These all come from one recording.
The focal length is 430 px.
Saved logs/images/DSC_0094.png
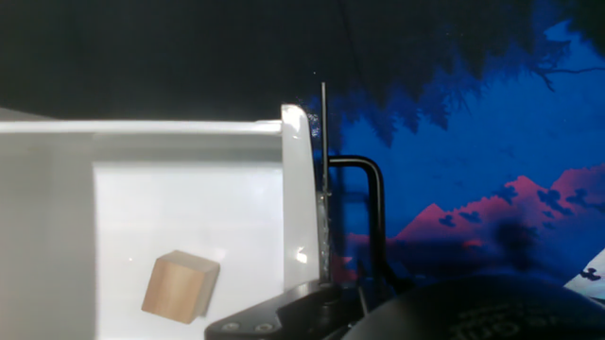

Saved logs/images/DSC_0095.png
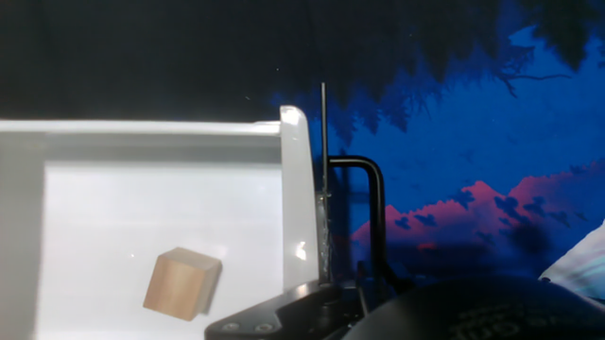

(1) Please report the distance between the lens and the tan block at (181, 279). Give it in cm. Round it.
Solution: 25
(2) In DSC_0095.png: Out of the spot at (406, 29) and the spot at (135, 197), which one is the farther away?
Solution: spot at (406, 29)
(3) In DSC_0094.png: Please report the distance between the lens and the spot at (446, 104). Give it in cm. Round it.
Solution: 36
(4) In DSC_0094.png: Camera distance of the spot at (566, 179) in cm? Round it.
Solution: 36
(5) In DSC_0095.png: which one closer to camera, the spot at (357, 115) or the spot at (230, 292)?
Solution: spot at (230, 292)
